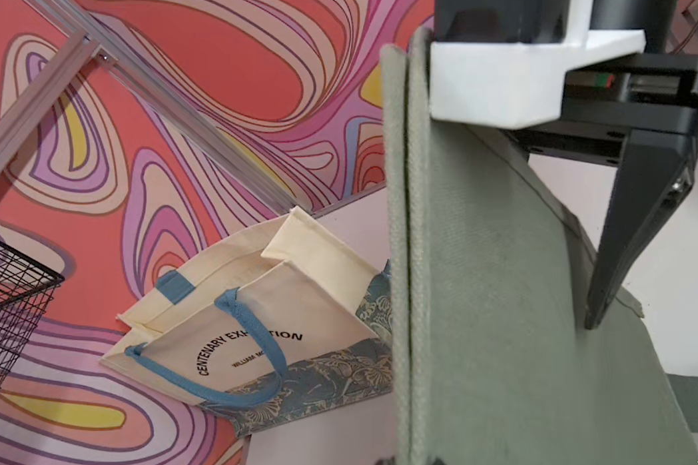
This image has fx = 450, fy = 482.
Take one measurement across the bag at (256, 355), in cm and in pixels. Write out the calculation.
Actual size: about 27.8 cm
Edge pixels: (222, 240), (276, 423)
Size in pixels = sqrt((276 - 222)^2 + (423 - 240)^2) = 191 px
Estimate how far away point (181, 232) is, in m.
0.755
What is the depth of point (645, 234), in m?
0.177
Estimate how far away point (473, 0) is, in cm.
12.0
